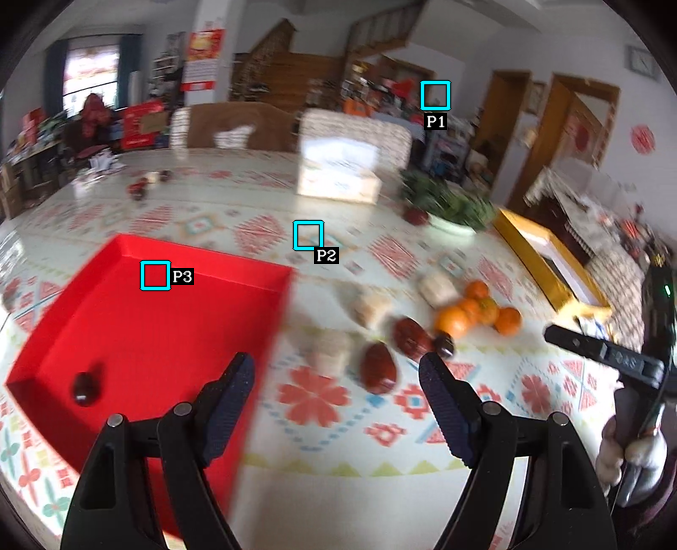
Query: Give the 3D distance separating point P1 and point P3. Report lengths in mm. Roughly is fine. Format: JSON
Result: {"value_mm": 5164}
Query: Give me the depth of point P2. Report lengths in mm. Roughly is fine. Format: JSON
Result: {"value_mm": 351}
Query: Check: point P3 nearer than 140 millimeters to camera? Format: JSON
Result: {"value": false}
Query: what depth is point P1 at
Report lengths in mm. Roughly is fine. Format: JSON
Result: {"value_mm": 3556}
